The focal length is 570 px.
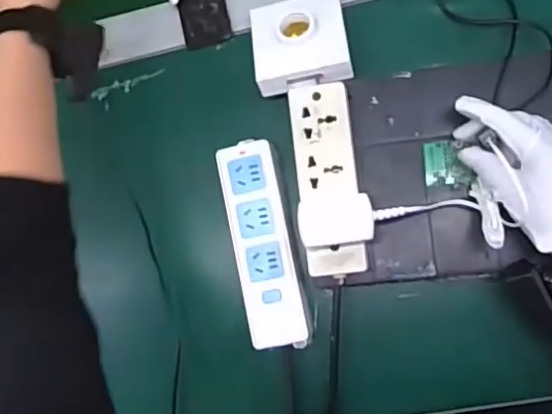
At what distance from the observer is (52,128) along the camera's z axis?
476mm

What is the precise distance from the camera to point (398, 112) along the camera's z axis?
1.719 feet

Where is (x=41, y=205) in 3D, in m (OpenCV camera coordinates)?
(-0.179, -0.001, 0.444)

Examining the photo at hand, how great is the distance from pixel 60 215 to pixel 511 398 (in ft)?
1.391

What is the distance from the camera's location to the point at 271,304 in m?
0.530

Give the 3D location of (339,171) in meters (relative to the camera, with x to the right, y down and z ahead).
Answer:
(0.056, -0.031, 0.502)

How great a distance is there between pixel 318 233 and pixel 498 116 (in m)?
0.173

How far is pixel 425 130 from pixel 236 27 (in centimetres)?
22.0

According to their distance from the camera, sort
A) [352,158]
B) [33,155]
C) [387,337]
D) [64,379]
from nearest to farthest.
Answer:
1. [64,379]
2. [33,155]
3. [352,158]
4. [387,337]

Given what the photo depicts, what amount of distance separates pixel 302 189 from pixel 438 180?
124mm

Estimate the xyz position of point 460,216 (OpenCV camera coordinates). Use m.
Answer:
(0.166, 0.008, 0.511)

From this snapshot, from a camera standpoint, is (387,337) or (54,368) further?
(387,337)

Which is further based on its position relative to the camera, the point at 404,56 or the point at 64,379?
the point at 404,56

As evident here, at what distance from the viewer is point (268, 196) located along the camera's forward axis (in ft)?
1.769

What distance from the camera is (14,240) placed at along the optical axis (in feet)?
1.385

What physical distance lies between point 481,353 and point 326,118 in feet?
0.856

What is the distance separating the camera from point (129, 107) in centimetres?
59.0

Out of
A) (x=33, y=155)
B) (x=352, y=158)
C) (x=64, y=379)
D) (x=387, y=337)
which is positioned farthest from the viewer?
(x=387, y=337)

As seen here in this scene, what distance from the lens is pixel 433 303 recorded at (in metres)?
0.545

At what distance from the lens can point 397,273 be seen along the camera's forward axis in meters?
0.514

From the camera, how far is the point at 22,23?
0.469 meters

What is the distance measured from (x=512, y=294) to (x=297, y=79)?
0.267m

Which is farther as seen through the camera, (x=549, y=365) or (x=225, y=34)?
(x=225, y=34)
